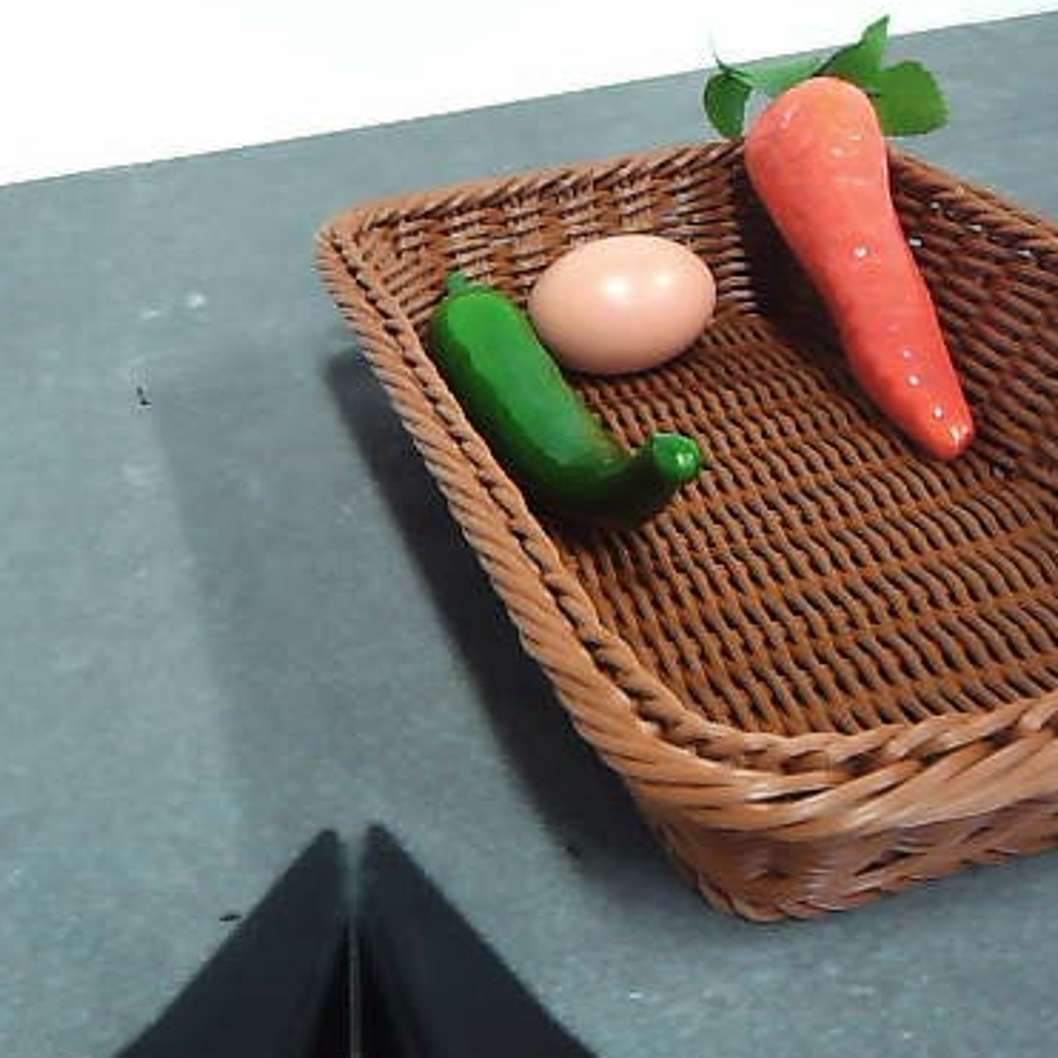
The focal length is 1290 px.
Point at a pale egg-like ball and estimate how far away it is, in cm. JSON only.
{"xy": [625, 306], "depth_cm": 40.7}
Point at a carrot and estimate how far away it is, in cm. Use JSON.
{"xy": [871, 252], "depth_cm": 39.0}
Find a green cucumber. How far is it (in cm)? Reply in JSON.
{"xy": [548, 409], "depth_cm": 36.2}
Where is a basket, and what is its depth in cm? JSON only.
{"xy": [845, 805], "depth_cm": 19.9}
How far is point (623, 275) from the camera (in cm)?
41.0
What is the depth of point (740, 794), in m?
0.202
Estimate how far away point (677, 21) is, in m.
0.750
